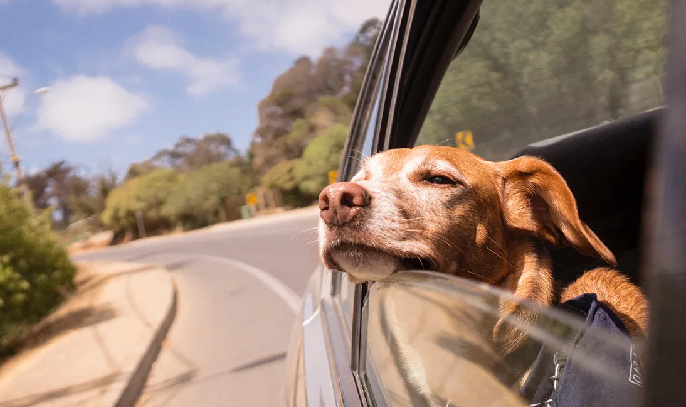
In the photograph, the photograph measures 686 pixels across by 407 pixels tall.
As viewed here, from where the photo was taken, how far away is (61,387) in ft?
20.9

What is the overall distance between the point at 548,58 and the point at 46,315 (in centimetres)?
1221

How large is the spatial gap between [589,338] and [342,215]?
1103 millimetres

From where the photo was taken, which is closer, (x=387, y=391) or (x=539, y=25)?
(x=387, y=391)

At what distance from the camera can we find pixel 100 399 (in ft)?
18.3

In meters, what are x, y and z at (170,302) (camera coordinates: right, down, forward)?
(-3.45, 1.98, 11.14)

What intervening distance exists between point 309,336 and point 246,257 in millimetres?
14563

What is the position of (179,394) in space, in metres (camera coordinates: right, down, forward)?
(-1.73, 2.02, 5.84)

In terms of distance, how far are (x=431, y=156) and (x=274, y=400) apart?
3998 mm

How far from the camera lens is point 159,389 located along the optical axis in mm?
6172

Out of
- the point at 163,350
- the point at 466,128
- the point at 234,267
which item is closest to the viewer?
the point at 466,128

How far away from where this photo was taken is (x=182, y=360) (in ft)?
23.5

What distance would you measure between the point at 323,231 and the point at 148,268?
64.2 feet

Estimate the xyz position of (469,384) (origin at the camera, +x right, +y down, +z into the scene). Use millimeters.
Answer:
(271, 386, 1202)

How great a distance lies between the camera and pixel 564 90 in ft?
10.8

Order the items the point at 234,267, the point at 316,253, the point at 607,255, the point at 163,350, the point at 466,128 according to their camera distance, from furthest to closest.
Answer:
1. the point at 234,267
2. the point at 163,350
3. the point at 466,128
4. the point at 316,253
5. the point at 607,255

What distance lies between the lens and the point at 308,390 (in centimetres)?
234

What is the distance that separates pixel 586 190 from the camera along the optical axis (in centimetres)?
279

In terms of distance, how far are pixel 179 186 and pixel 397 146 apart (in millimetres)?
56081

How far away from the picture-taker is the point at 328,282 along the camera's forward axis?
10.3ft

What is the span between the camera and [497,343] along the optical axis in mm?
1016

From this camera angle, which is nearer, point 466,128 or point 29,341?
point 466,128

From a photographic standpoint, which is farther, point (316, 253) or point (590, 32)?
point (590, 32)
